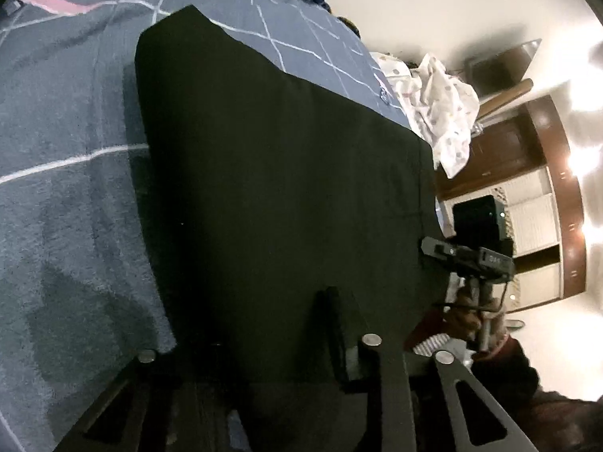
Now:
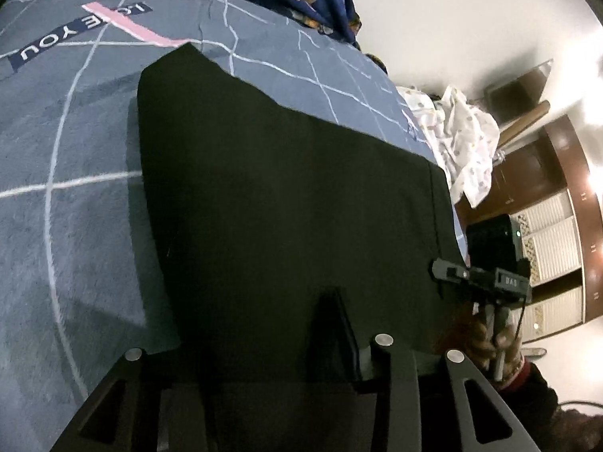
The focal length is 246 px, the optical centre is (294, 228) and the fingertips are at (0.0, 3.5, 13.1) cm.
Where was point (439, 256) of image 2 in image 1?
[425, 233]
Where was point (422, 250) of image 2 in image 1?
[409, 227]
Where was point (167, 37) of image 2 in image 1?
[83, 4]
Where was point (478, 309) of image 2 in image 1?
[463, 283]
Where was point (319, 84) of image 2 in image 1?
[269, 39]
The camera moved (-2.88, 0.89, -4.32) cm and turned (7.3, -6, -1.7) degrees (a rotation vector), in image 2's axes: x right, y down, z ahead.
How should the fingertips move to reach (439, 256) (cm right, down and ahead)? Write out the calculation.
In image 1: (425, 233)
Lens distortion: too large to triangulate
Estimated depth ≈ 21.3 cm
Right of the camera ≈ 14.4 cm
Down from the camera ≈ 2.8 cm
Offset = (right, down, depth) - fingertips = (14.4, 2.8, 21.3) - (0.0, 3.5, 13.1) = (14.4, -0.7, 8.2) cm
Between the fingers? no
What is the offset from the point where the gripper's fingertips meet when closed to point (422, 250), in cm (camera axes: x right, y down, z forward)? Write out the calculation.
In image 1: (409, 227)
Lens distortion: too large to triangulate
Estimated depth ≈ 20.3 cm
Right of the camera ≈ 11.8 cm
Down from the camera ≈ 2.0 cm
Offset = (right, down, depth) - fingertips = (11.8, 2.0, 20.3) - (0.0, 3.5, 13.1) = (11.8, -1.5, 7.2) cm
Between the fingers? no
